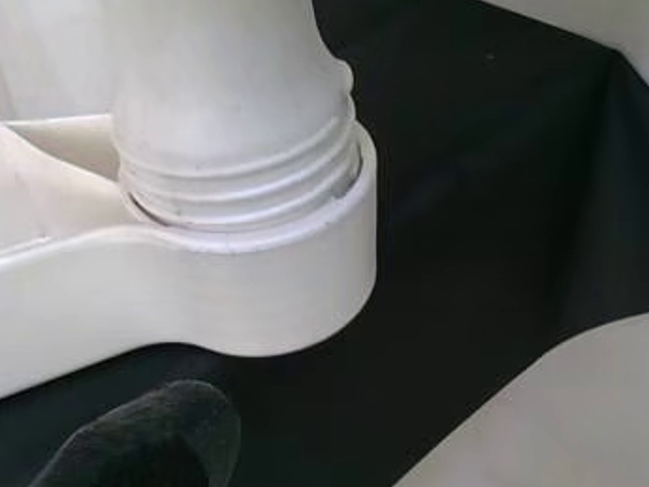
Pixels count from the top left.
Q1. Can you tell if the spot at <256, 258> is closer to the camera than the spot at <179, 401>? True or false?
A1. False.

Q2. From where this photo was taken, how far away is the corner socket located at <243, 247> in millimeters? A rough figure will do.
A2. 203

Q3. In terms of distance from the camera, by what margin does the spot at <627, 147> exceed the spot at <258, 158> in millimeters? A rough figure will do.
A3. 171

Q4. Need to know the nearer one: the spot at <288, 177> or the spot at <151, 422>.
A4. spot at <151, 422>

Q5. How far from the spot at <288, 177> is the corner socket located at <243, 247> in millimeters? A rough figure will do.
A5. 23

